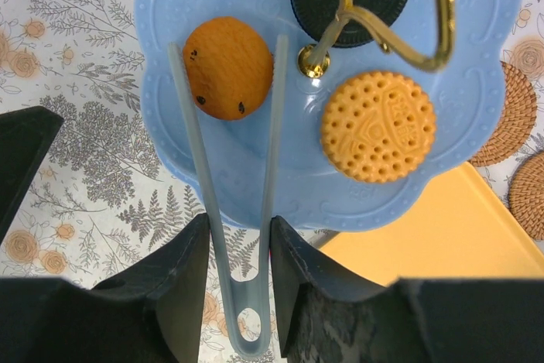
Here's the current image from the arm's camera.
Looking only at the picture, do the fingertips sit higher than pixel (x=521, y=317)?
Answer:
Yes.
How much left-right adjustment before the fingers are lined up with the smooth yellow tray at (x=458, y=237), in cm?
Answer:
22.9 cm to the right.
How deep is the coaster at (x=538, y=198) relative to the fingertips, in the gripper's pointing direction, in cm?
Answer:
12.2 cm.
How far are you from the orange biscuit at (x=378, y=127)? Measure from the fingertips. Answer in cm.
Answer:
7.1 cm.
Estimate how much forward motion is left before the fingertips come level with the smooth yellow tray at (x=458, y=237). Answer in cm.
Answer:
9.7 cm.
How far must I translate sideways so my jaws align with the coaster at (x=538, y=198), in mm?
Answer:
304 mm to the right.
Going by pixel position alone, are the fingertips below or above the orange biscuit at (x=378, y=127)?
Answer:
Below.
